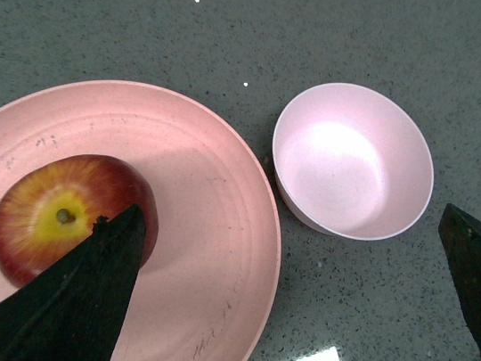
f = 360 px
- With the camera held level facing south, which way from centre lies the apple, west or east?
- East.
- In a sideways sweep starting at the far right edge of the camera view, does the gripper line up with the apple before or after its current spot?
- After.
